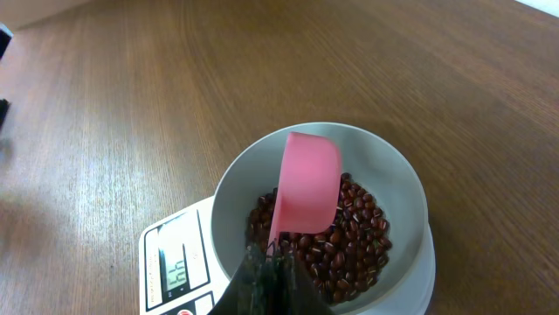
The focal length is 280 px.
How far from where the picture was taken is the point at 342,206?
0.193 meters

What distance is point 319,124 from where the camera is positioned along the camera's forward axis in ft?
0.626

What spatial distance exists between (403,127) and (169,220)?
0.241 metres

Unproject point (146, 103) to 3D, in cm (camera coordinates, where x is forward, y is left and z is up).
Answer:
(39.9, 18.5, 7.5)

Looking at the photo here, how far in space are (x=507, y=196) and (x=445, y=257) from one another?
2.95 inches

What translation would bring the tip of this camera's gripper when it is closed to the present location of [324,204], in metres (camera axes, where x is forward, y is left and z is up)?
(0.022, -0.020, 0.015)

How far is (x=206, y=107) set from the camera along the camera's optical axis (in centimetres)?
36.7

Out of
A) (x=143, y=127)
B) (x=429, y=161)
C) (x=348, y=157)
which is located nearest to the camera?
(x=348, y=157)

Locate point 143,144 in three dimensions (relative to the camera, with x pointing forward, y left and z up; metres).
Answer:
(0.349, 0.165, 0.015)

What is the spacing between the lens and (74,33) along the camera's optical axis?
0.613 m

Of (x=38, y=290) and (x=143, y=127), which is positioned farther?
(x=143, y=127)

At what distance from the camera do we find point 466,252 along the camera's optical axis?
206 mm

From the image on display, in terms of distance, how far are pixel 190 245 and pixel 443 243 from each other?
197 millimetres

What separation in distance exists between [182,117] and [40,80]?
0.356 metres

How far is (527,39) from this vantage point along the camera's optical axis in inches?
12.64

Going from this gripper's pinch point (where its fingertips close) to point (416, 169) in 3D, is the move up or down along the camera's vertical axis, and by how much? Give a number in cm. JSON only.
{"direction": "up", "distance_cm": 2.4}

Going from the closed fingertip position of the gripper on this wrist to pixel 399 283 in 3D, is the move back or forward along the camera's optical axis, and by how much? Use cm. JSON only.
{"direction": "forward", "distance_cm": 3.2}

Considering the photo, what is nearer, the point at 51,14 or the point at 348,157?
the point at 348,157

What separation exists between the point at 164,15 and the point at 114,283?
51.9 centimetres

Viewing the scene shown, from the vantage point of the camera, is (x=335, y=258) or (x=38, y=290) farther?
(x=38, y=290)

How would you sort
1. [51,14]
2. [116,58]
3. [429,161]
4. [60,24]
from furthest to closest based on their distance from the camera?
[51,14], [60,24], [116,58], [429,161]

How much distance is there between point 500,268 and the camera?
196 millimetres

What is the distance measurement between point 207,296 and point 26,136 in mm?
405

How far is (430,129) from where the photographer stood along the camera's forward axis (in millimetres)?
275

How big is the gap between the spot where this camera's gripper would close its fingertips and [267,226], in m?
0.098

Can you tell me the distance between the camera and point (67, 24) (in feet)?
2.164

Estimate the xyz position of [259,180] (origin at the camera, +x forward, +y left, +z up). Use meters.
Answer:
(0.203, 0.012, -0.017)
